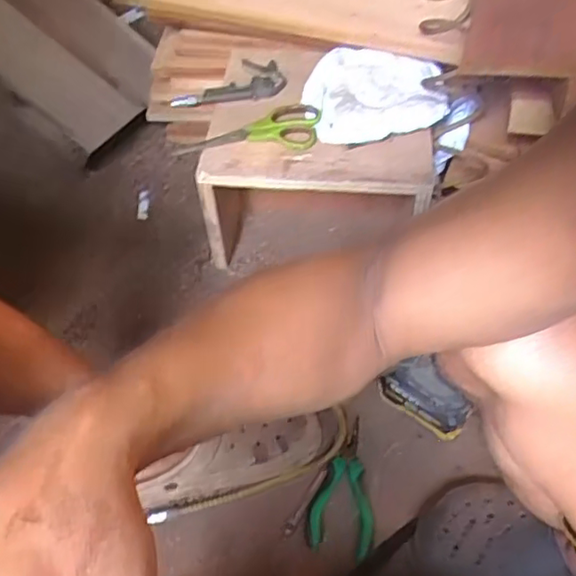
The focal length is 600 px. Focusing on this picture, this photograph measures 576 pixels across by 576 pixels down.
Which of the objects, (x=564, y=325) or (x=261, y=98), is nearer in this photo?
(x=564, y=325)

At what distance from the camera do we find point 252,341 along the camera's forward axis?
0.941 ft

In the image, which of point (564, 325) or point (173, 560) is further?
point (173, 560)

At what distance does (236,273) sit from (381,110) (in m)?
0.326

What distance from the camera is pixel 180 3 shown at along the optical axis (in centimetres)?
91.5

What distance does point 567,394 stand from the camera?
0.344 metres

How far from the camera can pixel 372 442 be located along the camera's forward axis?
0.708 m

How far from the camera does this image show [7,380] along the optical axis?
1.654ft

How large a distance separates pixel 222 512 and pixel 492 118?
2.158 feet

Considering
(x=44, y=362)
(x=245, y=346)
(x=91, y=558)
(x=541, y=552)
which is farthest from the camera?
(x=541, y=552)

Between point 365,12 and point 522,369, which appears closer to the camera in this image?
point 522,369

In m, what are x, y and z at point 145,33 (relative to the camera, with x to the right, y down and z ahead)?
(-0.321, -0.572, 1.346)

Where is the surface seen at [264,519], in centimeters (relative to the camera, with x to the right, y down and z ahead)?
(-2.7, 26.7, 69.1)

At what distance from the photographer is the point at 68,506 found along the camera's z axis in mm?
191

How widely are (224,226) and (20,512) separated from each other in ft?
2.259

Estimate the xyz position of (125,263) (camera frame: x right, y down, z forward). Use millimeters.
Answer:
(-279, -42, 1028)

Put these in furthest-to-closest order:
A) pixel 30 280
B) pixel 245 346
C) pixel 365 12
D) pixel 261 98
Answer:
pixel 365 12, pixel 30 280, pixel 261 98, pixel 245 346

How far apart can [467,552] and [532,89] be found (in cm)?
54.0

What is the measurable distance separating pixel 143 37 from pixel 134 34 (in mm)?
25

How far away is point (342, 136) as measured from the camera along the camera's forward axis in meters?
0.797

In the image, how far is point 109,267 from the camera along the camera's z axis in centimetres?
101.2

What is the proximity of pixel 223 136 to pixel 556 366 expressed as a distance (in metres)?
0.558

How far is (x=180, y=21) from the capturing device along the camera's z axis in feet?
3.110
